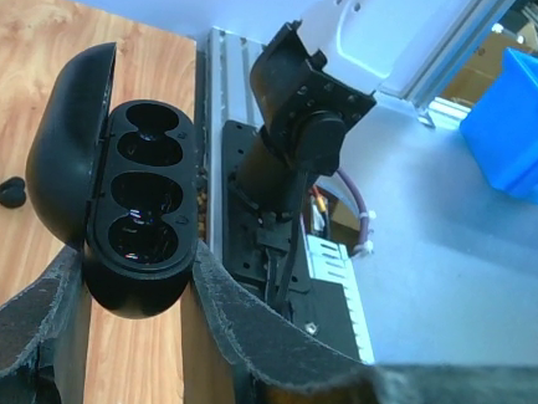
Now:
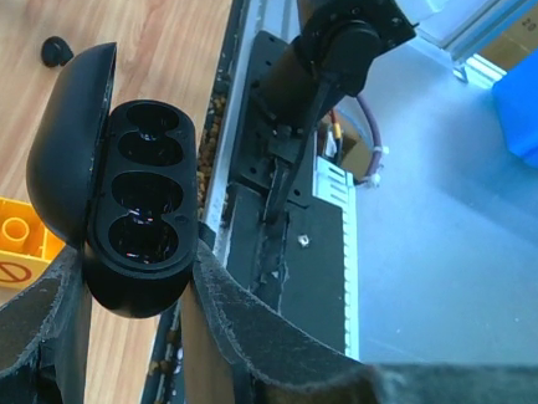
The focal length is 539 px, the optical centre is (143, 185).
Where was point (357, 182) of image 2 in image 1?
[351, 253]
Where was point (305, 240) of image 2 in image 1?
[312, 328]
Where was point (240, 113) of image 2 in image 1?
[223, 208]
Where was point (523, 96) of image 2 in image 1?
[491, 132]
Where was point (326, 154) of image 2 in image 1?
[315, 230]
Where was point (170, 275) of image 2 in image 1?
on the gripper
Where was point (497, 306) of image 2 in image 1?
[520, 354]
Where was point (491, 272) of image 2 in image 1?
[505, 318]
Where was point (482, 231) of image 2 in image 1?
[486, 276]
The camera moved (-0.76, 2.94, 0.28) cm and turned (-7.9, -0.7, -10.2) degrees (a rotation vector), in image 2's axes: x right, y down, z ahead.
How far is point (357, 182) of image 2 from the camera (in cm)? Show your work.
In image 1: (351, 253)
Lens distortion: small
Without the rotation = (351, 253) rotated by (7.9, 0.7, 10.2) degrees = (347, 215)
Parallax in y = 215 - 182 = 33 px
Pixels from centre = 215 - 185 = 30 px
Depth = (focal length * move down - pixels from centre * move ahead) / parallax = (539 * 2.94 - 30 * 0.28) / 33 = (1584.66 - 8.4) / 33 = 1576.26 / 33 = 47.8 cm
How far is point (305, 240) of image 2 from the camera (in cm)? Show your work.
In image 1: (312, 328)
Lens distortion: small
Without the rotation = (312, 328) rotated by (7.9, 0.7, 10.2) degrees = (293, 279)
Parallax in y = 279 - 240 = 39 px
Pixels from centre = 279 - 185 = 94 px
Depth = (focal length * move down - pixels from centre * move ahead) / parallax = (539 * 2.94 - 94 * 0.28) / 39 = (1584.66 - 26.32) / 39 = 1558.34 / 39 = 40.0 cm
